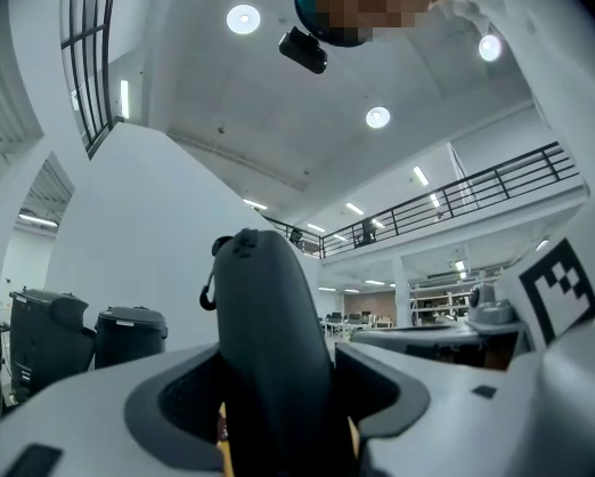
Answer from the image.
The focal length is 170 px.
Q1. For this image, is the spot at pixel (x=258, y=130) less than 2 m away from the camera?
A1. Nope.

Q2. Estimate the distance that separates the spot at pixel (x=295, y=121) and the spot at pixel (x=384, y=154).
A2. Best guess: 2.29 m.

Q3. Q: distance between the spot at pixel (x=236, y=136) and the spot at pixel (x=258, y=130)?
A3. It's about 0.59 m.

